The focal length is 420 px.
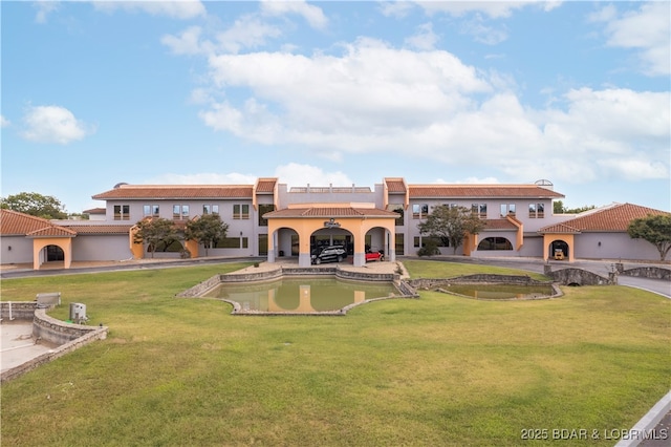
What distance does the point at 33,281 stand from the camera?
2491 cm

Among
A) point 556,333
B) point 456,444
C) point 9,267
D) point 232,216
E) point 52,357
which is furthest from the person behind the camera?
point 232,216

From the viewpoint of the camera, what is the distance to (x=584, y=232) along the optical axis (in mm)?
37844

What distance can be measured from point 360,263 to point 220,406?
26091 mm

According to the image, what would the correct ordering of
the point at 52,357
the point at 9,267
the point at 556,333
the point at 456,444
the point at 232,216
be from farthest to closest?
1. the point at 232,216
2. the point at 9,267
3. the point at 556,333
4. the point at 52,357
5. the point at 456,444

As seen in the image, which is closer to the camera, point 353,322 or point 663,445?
point 663,445

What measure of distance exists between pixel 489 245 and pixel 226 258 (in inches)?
992

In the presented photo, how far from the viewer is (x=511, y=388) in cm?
808

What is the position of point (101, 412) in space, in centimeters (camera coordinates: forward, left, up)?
(725, 408, -330)

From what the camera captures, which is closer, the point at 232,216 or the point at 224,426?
the point at 224,426

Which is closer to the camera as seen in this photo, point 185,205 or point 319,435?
point 319,435

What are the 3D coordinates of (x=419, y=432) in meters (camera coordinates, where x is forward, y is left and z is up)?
(6.50, -1.32, -3.27)

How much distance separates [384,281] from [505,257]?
1811 centimetres

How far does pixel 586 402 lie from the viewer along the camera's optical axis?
24.4 ft

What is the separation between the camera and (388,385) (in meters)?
8.33

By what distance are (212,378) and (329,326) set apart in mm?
5391

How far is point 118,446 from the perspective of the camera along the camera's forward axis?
625 cm

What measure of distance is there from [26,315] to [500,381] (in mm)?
18330

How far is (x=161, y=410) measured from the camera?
728 cm

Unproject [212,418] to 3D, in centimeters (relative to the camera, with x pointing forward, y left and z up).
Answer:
(700, 207, -327)

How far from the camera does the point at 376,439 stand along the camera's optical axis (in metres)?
6.37

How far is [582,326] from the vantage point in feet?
43.6

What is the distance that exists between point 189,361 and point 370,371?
167 inches
